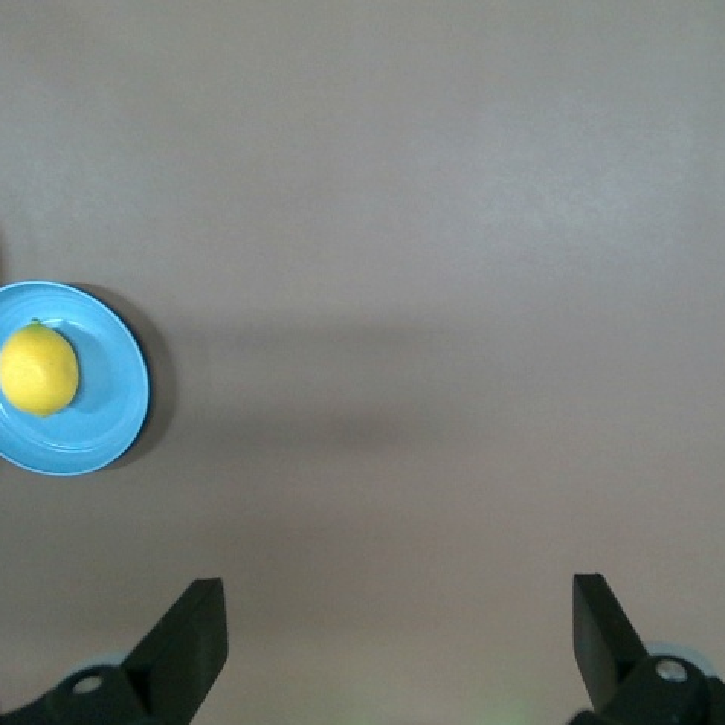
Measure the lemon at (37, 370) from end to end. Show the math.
Real size: about 7.2 cm
Edge pixels: (8, 400), (66, 342)
Apparent size = sqrt((66 - 8)^2 + (400 - 342)^2) = 82 px
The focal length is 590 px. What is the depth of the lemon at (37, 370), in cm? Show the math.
Distance from the camera = focal length * real size / apparent size = 590 * 7.2 / 82 = 51.8 cm
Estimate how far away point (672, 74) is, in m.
0.534
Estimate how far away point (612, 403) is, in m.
0.596
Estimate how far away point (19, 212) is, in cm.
57.7
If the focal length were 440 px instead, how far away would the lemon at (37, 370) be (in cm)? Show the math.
Distance from the camera = focal length * real size / apparent size = 440 * 7.2 / 82 = 38.6 cm
